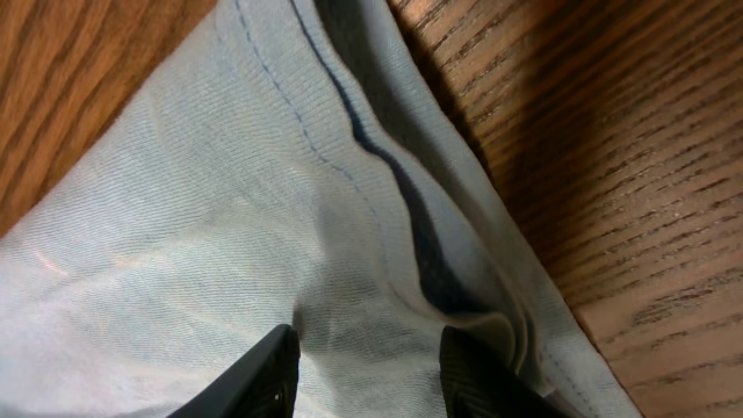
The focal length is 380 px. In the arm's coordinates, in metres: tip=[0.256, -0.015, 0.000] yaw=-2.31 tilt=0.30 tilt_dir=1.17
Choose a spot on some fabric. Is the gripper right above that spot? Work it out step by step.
Fabric: at (276, 197)
Spot straight below the gripper: (375, 324)
Error right in the image ~ -0.025 m
Error up in the image ~ 0.034 m
Image right, in the arm's axes = (cos(yaw), sin(yaw)) = (cos(-2.31), sin(-2.31)) = (-0.674, -0.739)
Image up, in the arm's axes = (-sin(yaw), cos(yaw)) = (0.739, -0.674)
Move = error right * image right + error up * image up = -0.025 * (-0.674, -0.739) + 0.034 * (0.739, -0.674) = (0.042, -0.004) m
New position = tip + move = (0.256, -0.015) + (0.042, -0.004) = (0.298, -0.019) m
Distance to move = sqrt(0.042**2 + (-0.004)**2) = 0.042 m
Lined up (within 0.02 m)? 0.042 >= 0.02, so no
